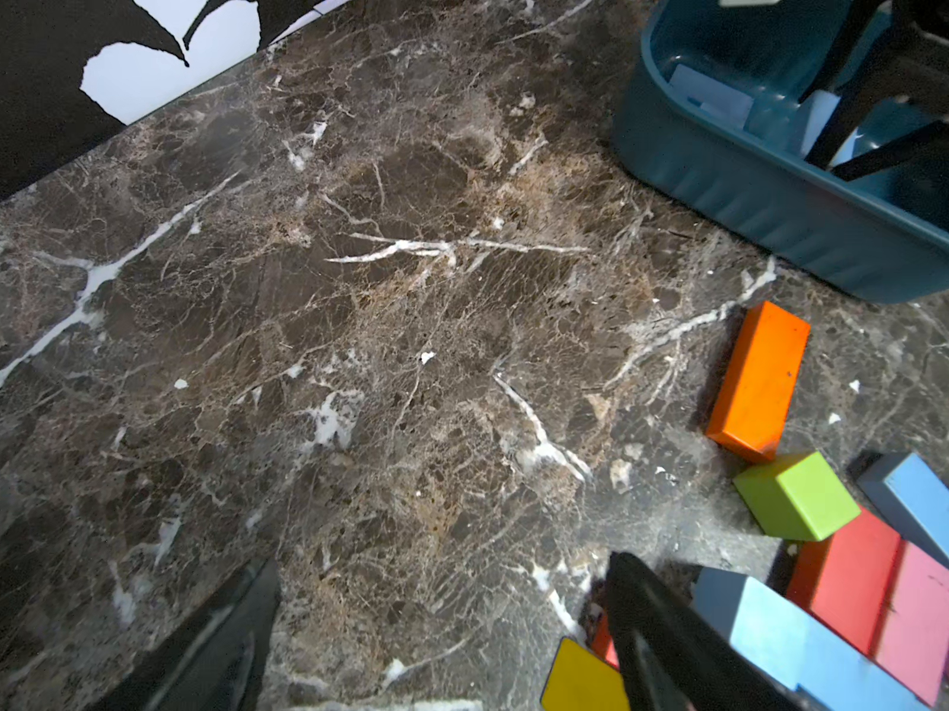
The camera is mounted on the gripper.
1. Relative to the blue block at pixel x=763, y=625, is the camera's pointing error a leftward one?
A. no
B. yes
B
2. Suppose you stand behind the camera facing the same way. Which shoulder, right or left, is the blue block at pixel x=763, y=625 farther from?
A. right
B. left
B
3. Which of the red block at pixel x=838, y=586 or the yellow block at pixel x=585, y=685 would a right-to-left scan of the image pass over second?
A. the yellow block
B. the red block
A
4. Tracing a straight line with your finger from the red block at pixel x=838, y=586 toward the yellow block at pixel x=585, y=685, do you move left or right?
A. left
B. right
A
